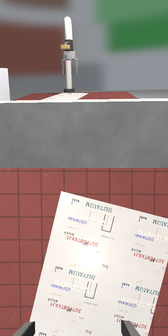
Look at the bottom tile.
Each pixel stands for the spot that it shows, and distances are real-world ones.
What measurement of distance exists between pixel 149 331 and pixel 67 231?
22.9cm

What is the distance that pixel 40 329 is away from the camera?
0.966ft

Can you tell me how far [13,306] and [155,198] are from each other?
0.31 m

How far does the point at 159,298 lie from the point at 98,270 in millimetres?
119

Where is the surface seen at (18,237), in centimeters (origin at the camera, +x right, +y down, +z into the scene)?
(-11.3, -2.5, 29.0)

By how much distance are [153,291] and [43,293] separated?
19.3 centimetres

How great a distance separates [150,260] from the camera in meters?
0.28

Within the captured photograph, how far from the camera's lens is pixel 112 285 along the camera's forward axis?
0.945 feet

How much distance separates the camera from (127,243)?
0.28 m

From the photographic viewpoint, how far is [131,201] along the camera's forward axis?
0.28m

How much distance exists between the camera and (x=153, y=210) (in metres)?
0.28

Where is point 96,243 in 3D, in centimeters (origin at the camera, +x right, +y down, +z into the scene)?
(2.2, -1.4, 28.6)

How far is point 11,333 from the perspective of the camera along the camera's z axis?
0.30 m

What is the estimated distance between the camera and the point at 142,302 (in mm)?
288

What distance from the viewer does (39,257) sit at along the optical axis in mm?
290

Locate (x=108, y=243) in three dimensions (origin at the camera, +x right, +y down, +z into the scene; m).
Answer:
(0.043, -0.015, 0.286)

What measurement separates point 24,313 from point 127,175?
299 millimetres
